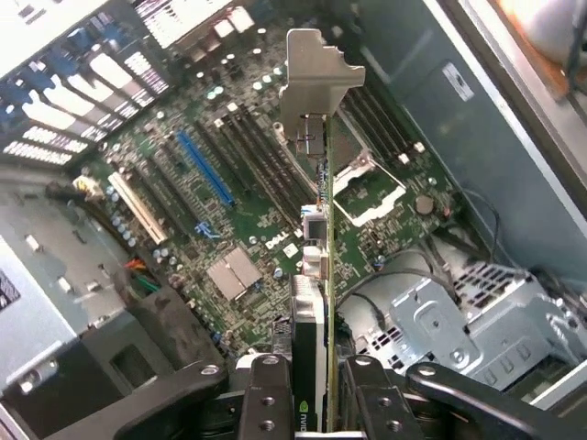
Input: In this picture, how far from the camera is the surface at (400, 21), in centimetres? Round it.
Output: 30 cm
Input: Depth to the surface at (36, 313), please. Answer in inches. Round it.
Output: 9 in
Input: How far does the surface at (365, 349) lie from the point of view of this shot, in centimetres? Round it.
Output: 40 cm
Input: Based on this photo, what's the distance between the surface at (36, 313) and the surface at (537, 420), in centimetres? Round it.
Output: 28 cm
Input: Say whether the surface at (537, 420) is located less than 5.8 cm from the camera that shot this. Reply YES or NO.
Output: NO
